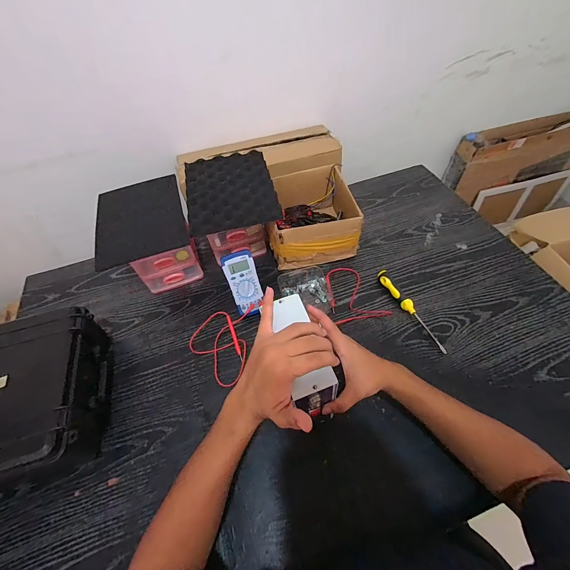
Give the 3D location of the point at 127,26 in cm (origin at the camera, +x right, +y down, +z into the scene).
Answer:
(-60.6, -99.6, 110.2)

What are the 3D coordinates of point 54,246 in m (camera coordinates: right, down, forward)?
(-1.120, -0.186, 1.387)

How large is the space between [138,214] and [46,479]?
515 mm

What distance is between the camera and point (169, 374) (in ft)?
1.922

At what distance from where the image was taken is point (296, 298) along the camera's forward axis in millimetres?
423

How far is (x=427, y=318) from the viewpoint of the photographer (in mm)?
623

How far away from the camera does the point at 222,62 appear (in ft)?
3.987

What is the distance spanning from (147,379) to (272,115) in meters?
1.251

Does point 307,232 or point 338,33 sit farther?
point 338,33

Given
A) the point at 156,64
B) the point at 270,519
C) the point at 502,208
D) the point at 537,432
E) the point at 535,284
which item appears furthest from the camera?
the point at 502,208

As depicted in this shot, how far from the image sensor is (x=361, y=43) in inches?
44.28

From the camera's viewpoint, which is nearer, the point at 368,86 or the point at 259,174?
the point at 259,174

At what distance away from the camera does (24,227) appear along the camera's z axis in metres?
1.317

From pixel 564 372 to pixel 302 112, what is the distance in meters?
1.355

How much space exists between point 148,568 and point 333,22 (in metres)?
1.554

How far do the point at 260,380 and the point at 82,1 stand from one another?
1.479 meters

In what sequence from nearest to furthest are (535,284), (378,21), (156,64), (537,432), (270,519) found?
1. (270,519)
2. (537,432)
3. (535,284)
4. (378,21)
5. (156,64)

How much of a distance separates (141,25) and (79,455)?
1.450 metres

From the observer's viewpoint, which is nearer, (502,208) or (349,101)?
(349,101)

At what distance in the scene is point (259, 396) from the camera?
348mm

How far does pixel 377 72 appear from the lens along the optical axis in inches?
46.81

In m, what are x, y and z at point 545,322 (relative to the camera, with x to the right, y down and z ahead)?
(0.550, 0.078, 0.602)

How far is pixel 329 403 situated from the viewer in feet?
1.334
